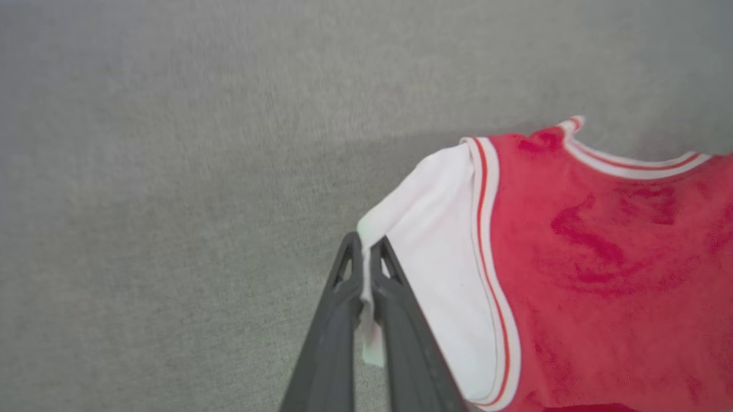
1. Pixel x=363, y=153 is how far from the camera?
18.8 centimeters
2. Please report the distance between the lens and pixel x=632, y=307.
18.7 centimeters
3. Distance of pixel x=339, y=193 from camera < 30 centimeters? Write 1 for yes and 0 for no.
1
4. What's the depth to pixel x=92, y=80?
16.9 centimeters
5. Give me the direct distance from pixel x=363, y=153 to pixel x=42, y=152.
19.0 centimeters
